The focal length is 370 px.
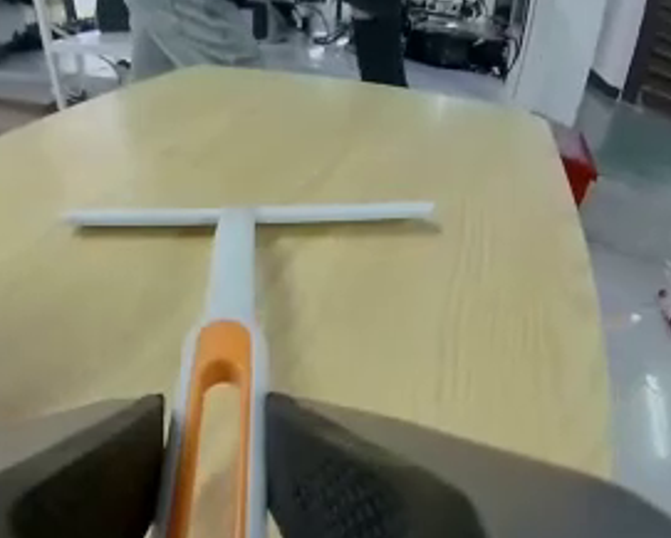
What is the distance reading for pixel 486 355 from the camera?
6.88 inches

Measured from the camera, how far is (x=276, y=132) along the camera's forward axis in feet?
1.128

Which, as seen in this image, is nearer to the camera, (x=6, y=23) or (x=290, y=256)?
(x=290, y=256)

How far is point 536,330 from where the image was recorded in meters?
0.189

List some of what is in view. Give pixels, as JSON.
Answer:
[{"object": "squeegee", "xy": [226, 281]}]

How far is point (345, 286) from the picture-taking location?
0.197 m

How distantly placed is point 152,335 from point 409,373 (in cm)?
11.3

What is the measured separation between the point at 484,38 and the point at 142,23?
3.221 feet

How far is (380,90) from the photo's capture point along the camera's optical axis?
0.479m

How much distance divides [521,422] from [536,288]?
0.285 feet

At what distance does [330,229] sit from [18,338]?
18.4cm

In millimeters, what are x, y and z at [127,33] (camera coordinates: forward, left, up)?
(1283, 879, 1060)

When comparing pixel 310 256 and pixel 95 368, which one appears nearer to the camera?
pixel 95 368

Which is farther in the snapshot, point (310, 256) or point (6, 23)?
point (6, 23)

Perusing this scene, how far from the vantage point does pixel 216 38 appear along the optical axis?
0.627 metres

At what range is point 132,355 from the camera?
0.145 metres

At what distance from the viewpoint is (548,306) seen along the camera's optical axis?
204 mm

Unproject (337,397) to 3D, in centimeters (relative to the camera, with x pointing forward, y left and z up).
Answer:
(14.9, -0.2, -5.0)
